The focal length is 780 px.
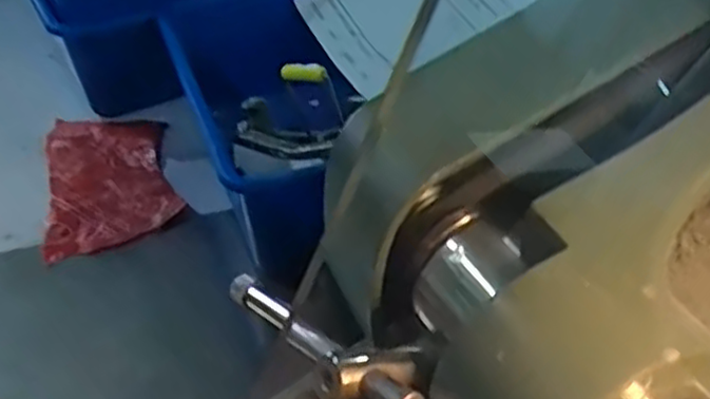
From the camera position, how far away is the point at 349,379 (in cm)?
15.7

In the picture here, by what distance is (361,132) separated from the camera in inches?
7.52

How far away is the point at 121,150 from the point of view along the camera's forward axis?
0.409 meters

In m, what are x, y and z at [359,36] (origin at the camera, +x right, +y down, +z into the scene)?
(0.002, -0.078, 0.374)

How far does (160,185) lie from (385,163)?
230mm

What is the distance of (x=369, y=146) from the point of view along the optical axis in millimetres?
191

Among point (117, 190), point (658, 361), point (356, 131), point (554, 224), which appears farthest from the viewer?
point (117, 190)

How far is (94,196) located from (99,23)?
9.8 centimetres

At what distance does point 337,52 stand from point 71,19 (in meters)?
0.147

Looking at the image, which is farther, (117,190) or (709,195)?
(117,190)

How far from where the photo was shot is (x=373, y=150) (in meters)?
0.190

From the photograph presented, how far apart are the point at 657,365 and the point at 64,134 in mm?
360

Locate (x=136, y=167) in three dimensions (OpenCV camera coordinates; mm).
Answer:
(-113, -17, 407)

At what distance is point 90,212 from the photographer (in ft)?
1.274

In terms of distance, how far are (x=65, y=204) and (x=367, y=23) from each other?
0.570ft

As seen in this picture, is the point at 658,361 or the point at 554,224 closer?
the point at 658,361

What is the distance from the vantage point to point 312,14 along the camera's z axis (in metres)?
0.368

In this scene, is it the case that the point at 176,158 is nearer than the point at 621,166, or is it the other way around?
the point at 621,166

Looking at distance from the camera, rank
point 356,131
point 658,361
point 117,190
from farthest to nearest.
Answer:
point 117,190, point 356,131, point 658,361

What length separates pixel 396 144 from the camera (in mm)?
193

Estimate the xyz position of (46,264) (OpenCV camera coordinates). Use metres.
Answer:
(-0.142, 0.030, 0.361)

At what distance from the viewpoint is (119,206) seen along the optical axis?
1.263ft

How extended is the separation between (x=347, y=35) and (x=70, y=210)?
0.531 feet
